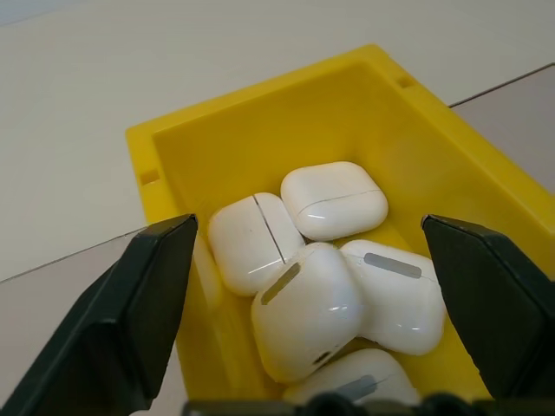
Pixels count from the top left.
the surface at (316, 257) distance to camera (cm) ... 15.3
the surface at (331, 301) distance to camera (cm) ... 13.8
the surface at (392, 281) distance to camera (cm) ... 15.7
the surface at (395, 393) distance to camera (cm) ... 12.9
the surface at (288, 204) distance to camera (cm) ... 19.1
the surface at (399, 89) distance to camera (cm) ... 15.5
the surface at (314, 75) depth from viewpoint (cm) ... 16.3
